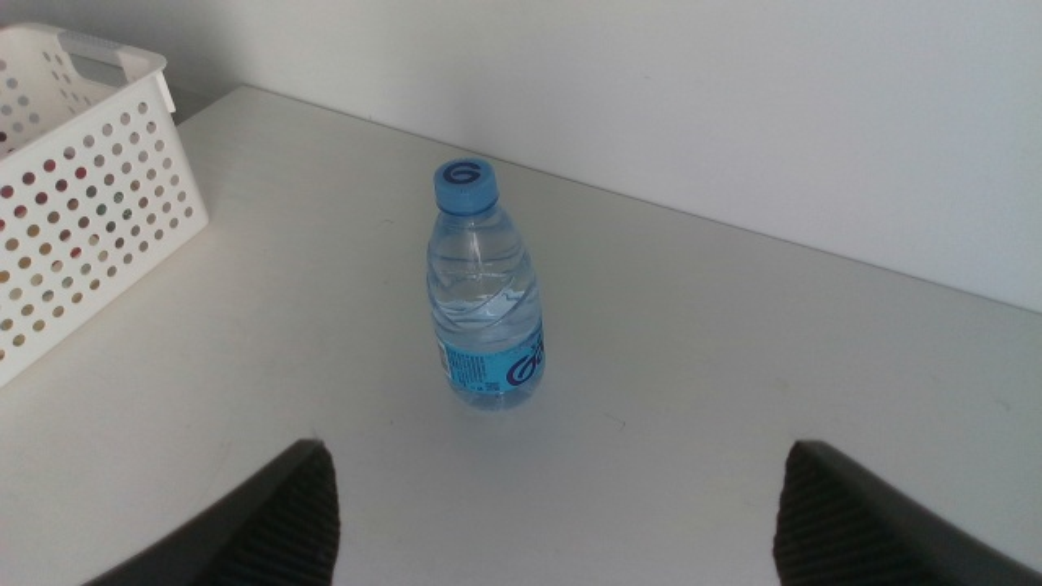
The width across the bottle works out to 6 cm.
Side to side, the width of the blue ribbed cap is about 3 cm.
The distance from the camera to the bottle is 39 cm.
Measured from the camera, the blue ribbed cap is 37 cm away.
